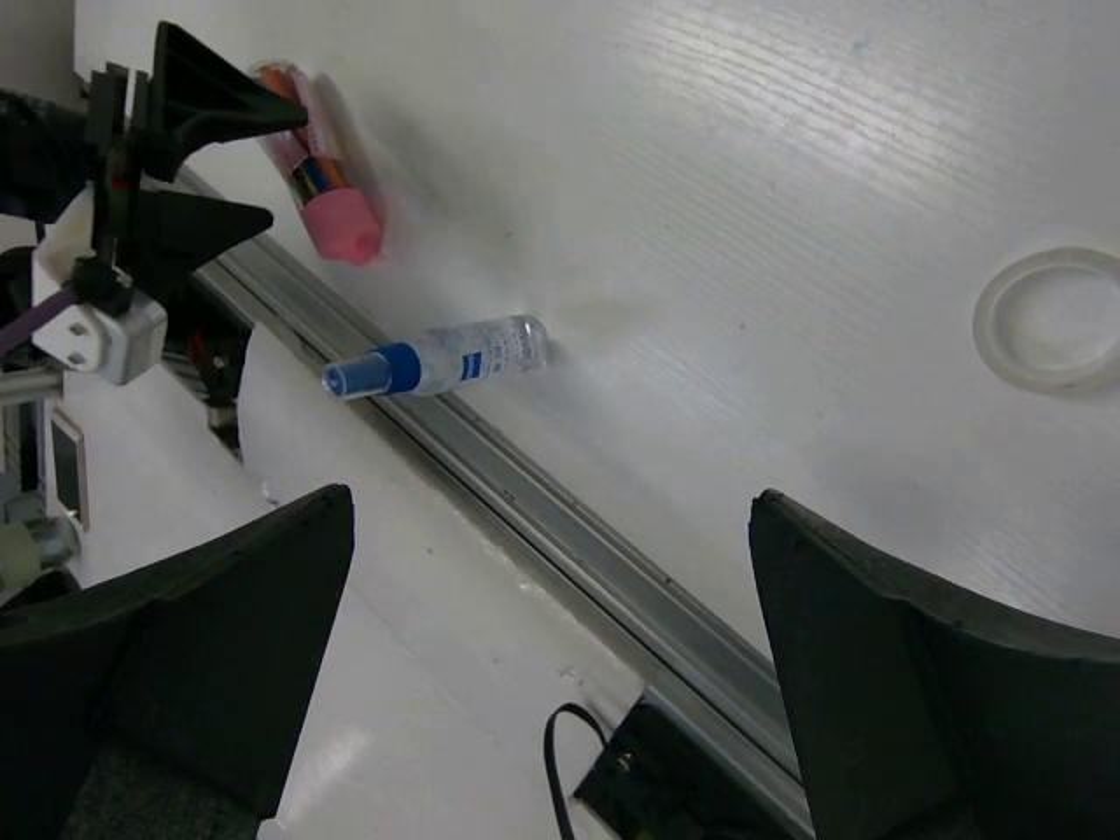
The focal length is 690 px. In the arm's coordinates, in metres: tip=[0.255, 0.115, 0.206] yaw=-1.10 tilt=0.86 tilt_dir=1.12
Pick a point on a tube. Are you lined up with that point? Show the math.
Tube: at (324, 184)
Spot straight below the gripper: (815, 381)
Error right in the image ≈ -0.295 m
Error up in the image ≈ 0.096 m
Image right, in the arm's axes = (cos(yaw), sin(yaw)) = (cos(-1.10), sin(-1.10)) = (0.454, -0.891)
Image up, in the arm's axes = (-sin(yaw), cos(yaw)) = (0.891, 0.454)
Move = error right × image right + error up × image up = -0.295 × (0.454, -0.891) + 0.096 × (0.891, 0.454) = (-0.048, 0.306) m
Goal = tip + move = (0.255, 0.115) + (-0.048, 0.306) = (0.207, 0.421) m
Length of the move = √((-0.048)² + 0.306²) = 0.310 m
Lined up (within 0.02 m)? 0.310 ≥ 0.02, so no
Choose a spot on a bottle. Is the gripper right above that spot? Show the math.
Bottle: at (438, 359)
Spot straight below the gripper: (815, 381)
Error right in the image ≈ -0.153 m
Error up in the image ≈ 0.005 m
Image right, in the arm's axes = (cos(yaw), sin(yaw)) = (cos(-1.10), sin(-1.10)) = (0.454, -0.891)
Image up, in the arm's axes = (-sin(yaw), cos(yaw)) = (0.891, 0.454)
Move = error right × image right + error up × image up = -0.153 × (0.454, -0.891) + 0.005 × (0.891, 0.454) = (-0.065, 0.139) m
Goal = tip + move = (0.255, 0.115) + (-0.065, 0.139) = (0.190, 0.254) m
Length of the move = √((-0.065)² + 0.139²) = 0.153 m
Lined up (within 0.02 m)? 0.153 ≥ 0.02, so no
